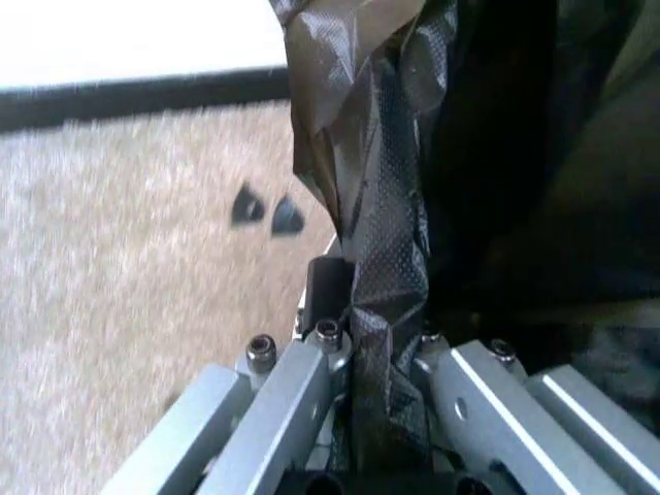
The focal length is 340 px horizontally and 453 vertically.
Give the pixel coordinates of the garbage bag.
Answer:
(387, 186)

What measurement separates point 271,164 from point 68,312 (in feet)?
0.933

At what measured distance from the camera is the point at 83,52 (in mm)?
393

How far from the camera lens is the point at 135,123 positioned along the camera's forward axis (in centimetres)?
46.9

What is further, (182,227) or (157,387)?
(182,227)

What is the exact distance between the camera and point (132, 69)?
1.396 ft

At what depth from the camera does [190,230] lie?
1.429 ft

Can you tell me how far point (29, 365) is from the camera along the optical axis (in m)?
0.347

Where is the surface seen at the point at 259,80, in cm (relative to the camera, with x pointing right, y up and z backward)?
(-10.3, 18.7, -49.3)

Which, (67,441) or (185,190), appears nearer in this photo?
(67,441)

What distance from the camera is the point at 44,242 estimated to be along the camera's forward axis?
394mm

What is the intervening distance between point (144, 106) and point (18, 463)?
1.117 feet

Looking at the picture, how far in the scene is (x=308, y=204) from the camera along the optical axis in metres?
0.478

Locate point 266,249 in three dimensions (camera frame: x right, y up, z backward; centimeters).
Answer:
(-8.3, 0.0, -44.6)

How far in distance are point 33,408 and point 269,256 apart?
273mm

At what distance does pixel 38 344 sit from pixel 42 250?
88mm

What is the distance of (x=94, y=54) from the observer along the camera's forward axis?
39.8 centimetres

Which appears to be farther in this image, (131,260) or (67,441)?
(131,260)
